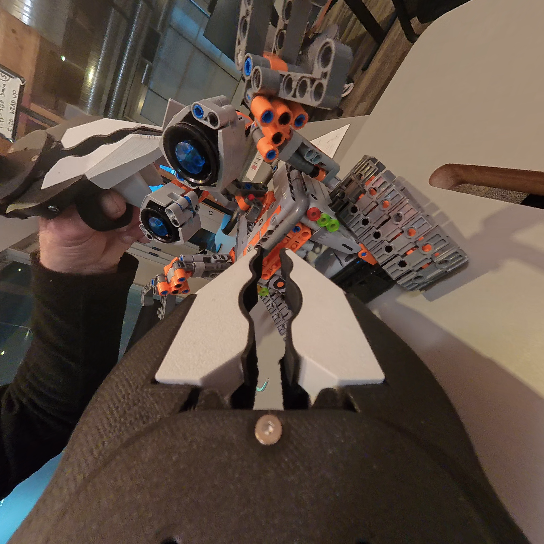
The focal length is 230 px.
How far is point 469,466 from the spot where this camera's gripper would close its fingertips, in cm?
12.5

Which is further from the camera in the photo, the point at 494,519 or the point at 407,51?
the point at 407,51

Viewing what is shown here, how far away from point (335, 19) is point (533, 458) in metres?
5.456

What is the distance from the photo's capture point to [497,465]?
4.44 inches

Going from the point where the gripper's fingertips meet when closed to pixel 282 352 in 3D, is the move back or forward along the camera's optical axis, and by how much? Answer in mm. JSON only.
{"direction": "forward", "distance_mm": 136}

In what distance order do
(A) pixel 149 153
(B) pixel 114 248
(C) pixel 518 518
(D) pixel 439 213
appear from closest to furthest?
(C) pixel 518 518 → (A) pixel 149 153 → (D) pixel 439 213 → (B) pixel 114 248

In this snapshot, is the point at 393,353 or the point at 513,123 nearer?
the point at 393,353

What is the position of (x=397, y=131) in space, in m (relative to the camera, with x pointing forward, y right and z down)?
(0.252, 0.139, -0.156)

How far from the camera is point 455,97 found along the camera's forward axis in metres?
0.206

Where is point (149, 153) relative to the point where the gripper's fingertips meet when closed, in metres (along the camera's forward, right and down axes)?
(0.006, -0.086, -0.067)

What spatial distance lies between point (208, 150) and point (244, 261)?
6.0 centimetres

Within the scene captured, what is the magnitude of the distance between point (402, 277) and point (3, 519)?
10.473ft

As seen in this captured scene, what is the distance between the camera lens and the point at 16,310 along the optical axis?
222.8cm

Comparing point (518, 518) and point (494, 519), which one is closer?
point (494, 519)

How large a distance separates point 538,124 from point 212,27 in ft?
23.338

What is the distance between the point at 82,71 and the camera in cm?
366.1

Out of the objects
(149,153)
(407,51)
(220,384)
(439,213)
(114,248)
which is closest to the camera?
(220,384)

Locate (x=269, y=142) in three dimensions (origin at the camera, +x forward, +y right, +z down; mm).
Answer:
(104, -1, -59)

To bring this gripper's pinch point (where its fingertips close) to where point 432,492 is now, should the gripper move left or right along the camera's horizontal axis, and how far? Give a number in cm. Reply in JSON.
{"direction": "right", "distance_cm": 2.8}

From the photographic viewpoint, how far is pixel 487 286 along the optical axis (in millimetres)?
140

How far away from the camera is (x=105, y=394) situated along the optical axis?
0.059m

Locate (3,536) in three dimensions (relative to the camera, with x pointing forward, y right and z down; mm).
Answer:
(1707, -2008, 1977)

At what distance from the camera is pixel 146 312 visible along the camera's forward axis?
144.4 cm

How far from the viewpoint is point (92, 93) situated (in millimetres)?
3857

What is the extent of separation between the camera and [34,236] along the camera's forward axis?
2801 millimetres

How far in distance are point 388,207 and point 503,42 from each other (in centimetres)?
19.1

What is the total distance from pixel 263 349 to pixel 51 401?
0.282m
